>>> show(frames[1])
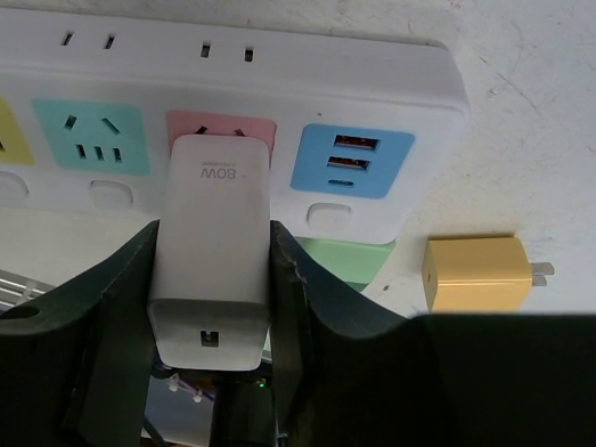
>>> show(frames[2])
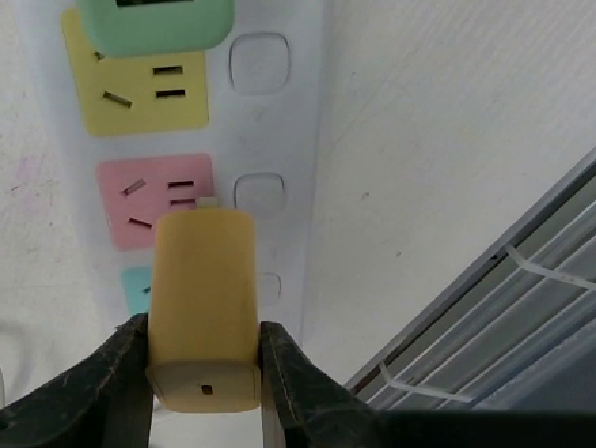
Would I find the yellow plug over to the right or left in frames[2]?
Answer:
left
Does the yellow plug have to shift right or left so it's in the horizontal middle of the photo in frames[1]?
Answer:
left
